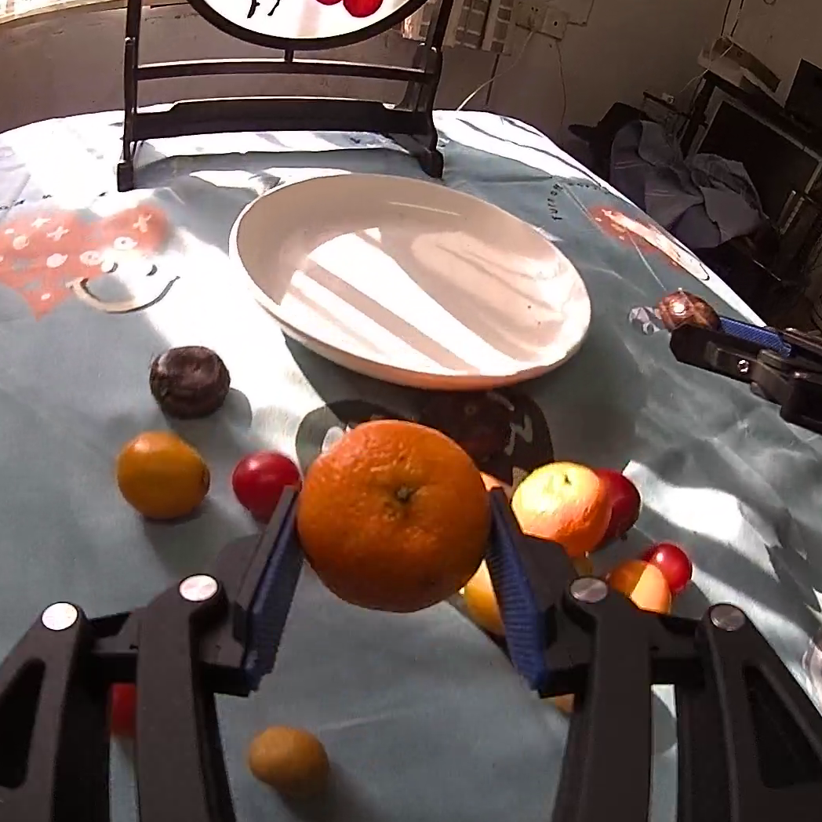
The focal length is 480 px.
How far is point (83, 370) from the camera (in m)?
0.235
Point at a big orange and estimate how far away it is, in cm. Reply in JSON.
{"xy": [394, 519], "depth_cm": 9.9}
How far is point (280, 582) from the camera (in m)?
0.088
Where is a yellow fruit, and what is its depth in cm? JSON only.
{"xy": [163, 477], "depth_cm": 18.1}
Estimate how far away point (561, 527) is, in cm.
18.1
